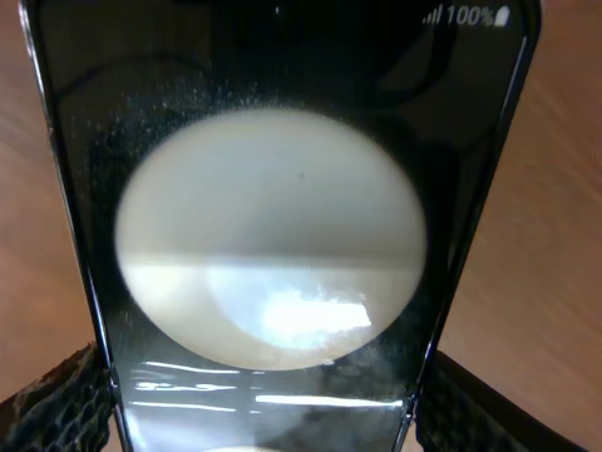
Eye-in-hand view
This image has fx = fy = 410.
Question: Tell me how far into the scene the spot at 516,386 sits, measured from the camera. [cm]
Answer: Looks like 28.4 centimeters.

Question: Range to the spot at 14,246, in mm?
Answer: Somewhere near 210 millimeters.

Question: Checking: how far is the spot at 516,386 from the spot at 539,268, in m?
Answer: Straight line: 0.089 meters.

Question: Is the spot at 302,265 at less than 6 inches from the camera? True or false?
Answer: True.

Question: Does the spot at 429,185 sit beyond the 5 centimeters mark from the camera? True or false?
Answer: True.

